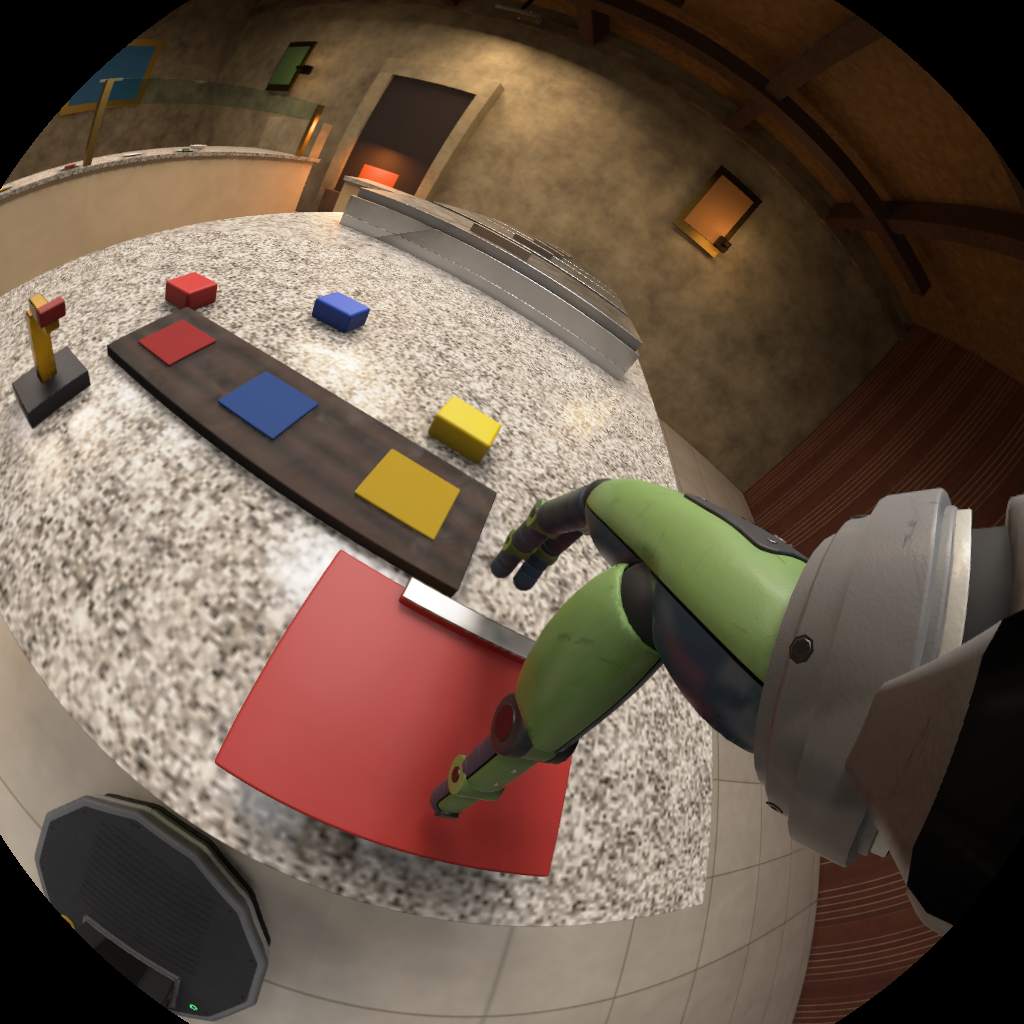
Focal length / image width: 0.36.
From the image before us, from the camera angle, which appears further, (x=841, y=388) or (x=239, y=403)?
(x=841, y=388)

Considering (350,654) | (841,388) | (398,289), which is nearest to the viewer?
(350,654)

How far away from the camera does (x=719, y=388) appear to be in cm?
426.7

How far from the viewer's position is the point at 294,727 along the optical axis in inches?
4.96

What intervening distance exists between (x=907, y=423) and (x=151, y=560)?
18.967 feet

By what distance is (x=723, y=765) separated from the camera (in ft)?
4.999

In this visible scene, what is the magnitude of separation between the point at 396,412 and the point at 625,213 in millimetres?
4611

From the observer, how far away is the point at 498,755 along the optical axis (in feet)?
0.317

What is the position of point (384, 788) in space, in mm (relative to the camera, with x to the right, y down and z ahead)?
(-60, 130, 129)

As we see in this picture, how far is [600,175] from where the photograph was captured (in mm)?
2890

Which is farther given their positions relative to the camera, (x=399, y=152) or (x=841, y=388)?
(x=841, y=388)

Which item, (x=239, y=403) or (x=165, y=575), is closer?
(x=165, y=575)

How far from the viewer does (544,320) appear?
98.1cm

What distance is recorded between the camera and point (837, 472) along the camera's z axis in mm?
3471

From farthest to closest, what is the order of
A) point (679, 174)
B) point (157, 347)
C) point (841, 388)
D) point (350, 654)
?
point (841, 388), point (679, 174), point (157, 347), point (350, 654)

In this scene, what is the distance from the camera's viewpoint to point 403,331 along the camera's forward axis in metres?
0.560

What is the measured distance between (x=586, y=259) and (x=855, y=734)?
15.934 ft

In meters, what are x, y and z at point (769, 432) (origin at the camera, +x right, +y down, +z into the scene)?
(3.846, -1.188, 4.420)

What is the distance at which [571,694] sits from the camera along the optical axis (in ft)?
0.260

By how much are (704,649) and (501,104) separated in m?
5.469

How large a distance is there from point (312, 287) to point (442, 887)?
82.3cm

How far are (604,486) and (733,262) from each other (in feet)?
16.658

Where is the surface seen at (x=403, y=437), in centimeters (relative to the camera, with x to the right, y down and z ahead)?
(-11.8, -8.1, 37.9)
